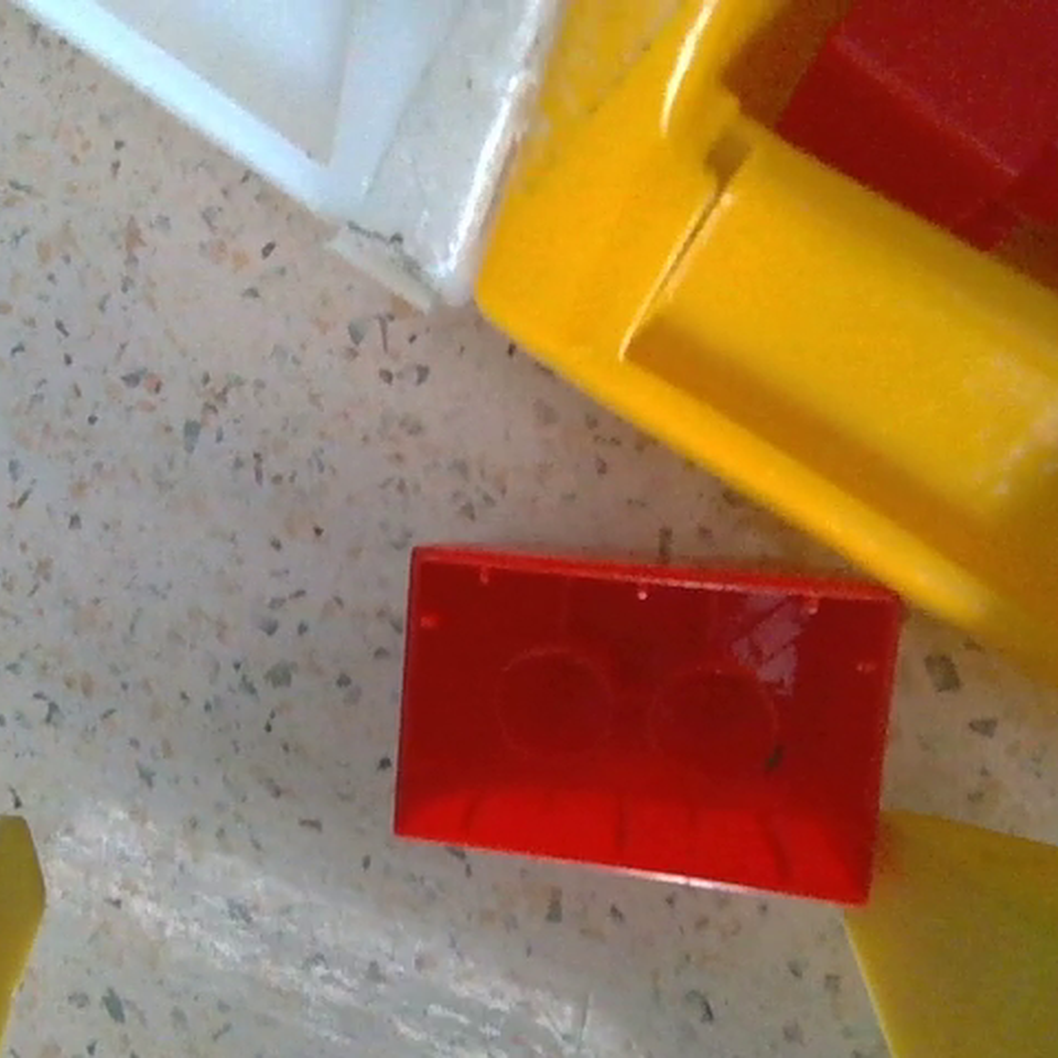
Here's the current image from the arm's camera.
Q: If you measured the red studded plastic brick at (638, 717) with a tape, what would you get along its longest side? Use cm.
A: approx. 4.8 cm
Q: need width of the red studded plastic brick at (638, 717)
Use cm.
A: approx. 3.1 cm
Q: Farther one, the red lego at (977, 111) or the red studded plastic brick at (638, 717)?
A: the red studded plastic brick
